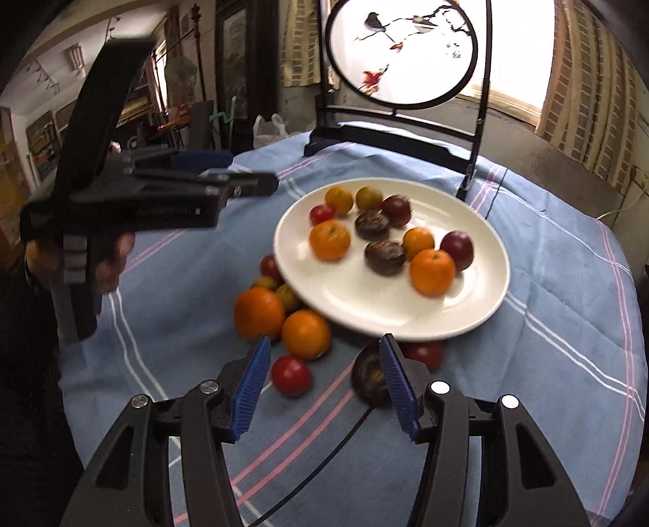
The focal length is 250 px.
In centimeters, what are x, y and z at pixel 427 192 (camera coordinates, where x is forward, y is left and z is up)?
(31.8, -14.2, 11.7)

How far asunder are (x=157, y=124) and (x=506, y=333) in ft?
15.218

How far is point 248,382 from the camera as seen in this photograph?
8.4 cm

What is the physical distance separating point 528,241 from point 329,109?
0.480 m

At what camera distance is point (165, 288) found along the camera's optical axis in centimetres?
24.7

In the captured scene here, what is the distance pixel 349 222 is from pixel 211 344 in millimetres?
211

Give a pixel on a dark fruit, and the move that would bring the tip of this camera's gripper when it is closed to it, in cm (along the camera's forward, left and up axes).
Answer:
(371,380), offset (3.2, -3.0, -3.6)

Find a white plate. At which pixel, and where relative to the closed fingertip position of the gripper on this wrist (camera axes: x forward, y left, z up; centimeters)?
[390,316], offset (8.2, -5.4, 0.1)

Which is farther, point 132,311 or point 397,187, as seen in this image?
point 397,187

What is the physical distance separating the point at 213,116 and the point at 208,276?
1.764 meters

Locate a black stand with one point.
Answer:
(400,61)

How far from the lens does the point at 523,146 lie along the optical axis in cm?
68.5

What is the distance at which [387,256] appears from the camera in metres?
0.232

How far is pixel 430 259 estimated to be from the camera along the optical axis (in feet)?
0.695

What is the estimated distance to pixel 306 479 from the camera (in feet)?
0.415

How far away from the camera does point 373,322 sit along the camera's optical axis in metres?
0.206

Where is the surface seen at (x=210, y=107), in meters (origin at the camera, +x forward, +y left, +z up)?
(1.463, 0.905, 1.316)

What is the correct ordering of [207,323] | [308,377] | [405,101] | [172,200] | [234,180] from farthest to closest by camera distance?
[405,101], [207,323], [308,377], [234,180], [172,200]

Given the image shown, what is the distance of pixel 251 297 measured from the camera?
0.192m

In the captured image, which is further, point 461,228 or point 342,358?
point 461,228

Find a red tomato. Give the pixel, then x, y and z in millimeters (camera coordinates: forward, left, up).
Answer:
(291, 375), at (161, 24, -69)
